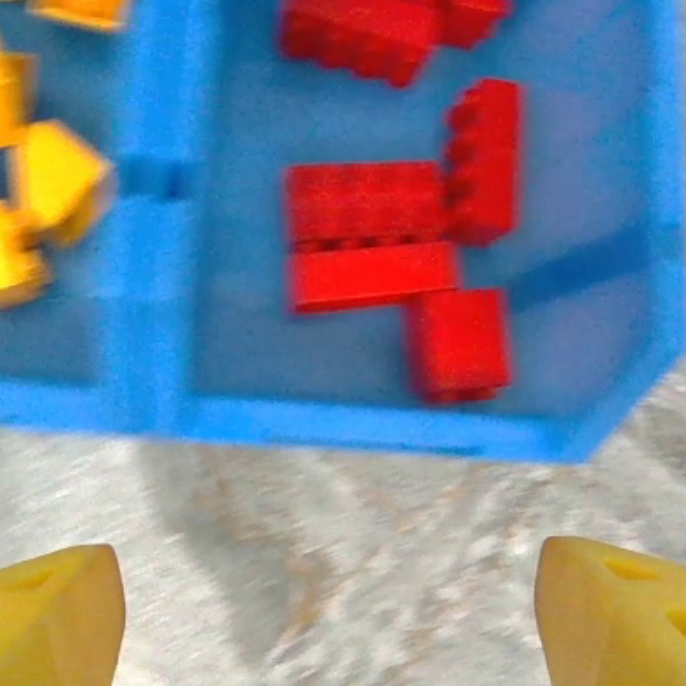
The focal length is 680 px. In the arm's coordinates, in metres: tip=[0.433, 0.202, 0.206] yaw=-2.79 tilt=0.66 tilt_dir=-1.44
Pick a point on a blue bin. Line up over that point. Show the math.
Blue bin: pixel (164, 333)
Where the gripper would land: (252, 500)
Offset right in the picture ≈ -0.029 m
Offset up in the picture ≈ 0.049 m
Picture right, in the arm's axes = (cos(yaw), sin(yaw)) = (cos(-2.79), sin(-2.79)) = (-0.939, -0.344)
Picture up, in the arm's axes = (-sin(yaw), cos(yaw)) = (0.344, -0.939)
Move = offset right · picture right + offset up · picture up = -0.029 · (-0.939, -0.344) + 0.049 · (0.344, -0.939) = (0.044, -0.036) m
Goal = tip + move = (0.433, 0.202) + (0.044, -0.036) = (0.477, 0.166) m
Distance to move = √(0.044² + (-0.036)²) = 0.057 m
Already lined up (within 0.02 m)? 0.057 ≥ 0.02, so no
